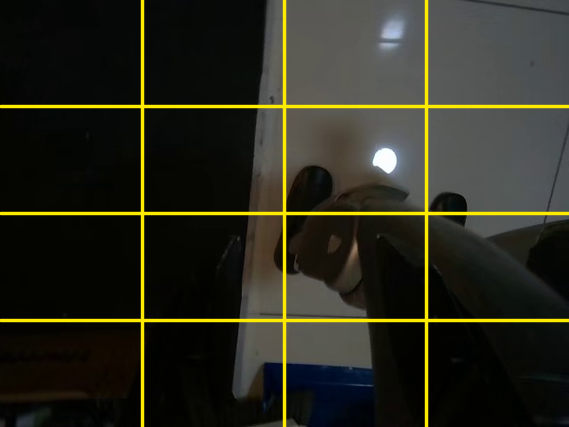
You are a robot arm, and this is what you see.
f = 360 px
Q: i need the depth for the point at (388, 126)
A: about 60.2cm
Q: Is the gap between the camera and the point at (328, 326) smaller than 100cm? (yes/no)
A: yes
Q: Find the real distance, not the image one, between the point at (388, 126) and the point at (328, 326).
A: about 36.6cm
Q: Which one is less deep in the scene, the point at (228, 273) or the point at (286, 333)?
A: the point at (228, 273)
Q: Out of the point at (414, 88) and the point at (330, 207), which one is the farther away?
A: the point at (414, 88)
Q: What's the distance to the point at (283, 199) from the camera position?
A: about 59.5cm
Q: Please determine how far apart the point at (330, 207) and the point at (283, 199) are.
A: about 30.5cm
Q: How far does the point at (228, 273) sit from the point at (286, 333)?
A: about 58.7cm
